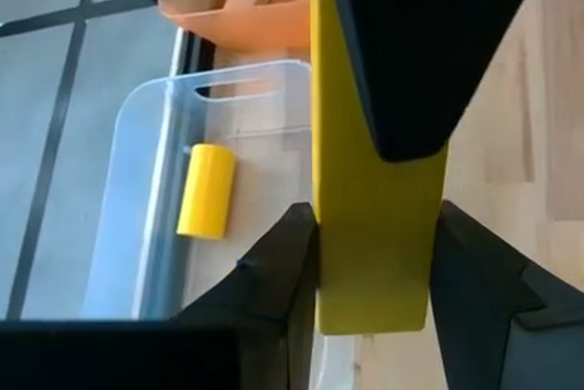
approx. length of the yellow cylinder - 63mm
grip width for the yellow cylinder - 30mm
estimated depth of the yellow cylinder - 322mm
